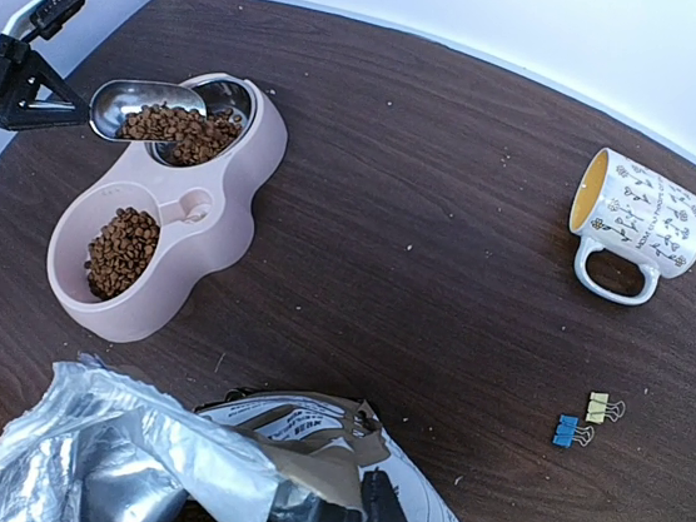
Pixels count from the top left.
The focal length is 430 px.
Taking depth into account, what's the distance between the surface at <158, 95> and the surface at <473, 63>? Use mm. 372 mm
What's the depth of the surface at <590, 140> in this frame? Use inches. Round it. 17 in
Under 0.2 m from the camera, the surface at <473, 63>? no
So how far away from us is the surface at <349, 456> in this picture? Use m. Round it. 0.09 m
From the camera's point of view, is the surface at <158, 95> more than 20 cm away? yes
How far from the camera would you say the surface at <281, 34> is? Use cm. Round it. 52 cm
